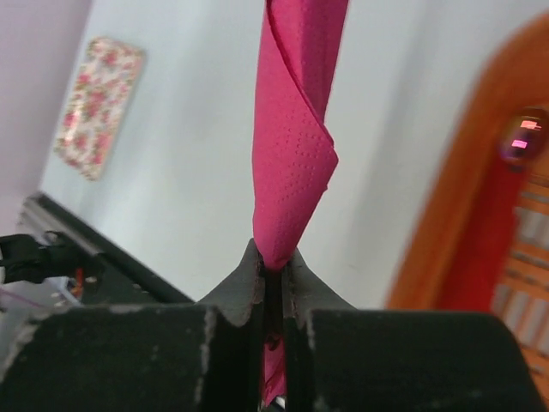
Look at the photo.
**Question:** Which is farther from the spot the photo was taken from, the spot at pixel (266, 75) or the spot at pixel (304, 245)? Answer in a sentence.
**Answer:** Given the spot at pixel (266, 75) and the spot at pixel (304, 245), the farther one from the lens is the spot at pixel (304, 245).

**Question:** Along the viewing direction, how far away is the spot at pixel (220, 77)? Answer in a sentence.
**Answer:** The spot at pixel (220, 77) is at a depth of 56.9 cm.

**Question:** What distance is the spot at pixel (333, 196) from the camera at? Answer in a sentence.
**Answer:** From the look of it, the spot at pixel (333, 196) is 44.3 cm from the camera.

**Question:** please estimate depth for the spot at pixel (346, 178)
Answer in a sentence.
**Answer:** Seen from the camera, the spot at pixel (346, 178) lies at a depth of 43.6 cm.

